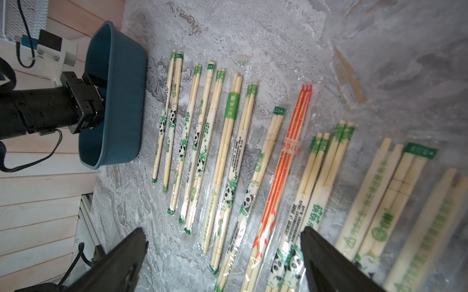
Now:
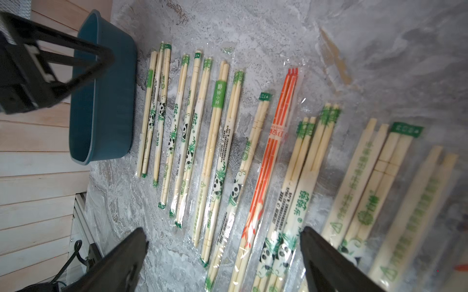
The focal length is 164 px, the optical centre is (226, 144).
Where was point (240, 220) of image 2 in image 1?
[251, 230]
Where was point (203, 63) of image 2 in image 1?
[216, 74]
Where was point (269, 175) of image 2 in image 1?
[282, 187]
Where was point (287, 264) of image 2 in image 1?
[299, 276]
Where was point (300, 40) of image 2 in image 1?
[314, 57]
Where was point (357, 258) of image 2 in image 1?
[370, 274]
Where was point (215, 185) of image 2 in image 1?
[226, 194]
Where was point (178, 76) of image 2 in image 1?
[190, 85]
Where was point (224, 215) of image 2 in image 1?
[235, 224]
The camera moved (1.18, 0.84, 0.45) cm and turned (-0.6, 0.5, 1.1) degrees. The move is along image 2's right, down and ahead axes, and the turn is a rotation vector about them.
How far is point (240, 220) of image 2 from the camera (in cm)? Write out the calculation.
Match in image 1: (251, 230)
Lens distortion: small, but non-square pixels can throw off triangulation
Estimated depth ≈ 16.6 cm
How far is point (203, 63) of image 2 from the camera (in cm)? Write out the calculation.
Match in image 1: (216, 74)
Lens distortion: small, but non-square pixels can throw off triangulation
Estimated depth ≈ 20.2 cm
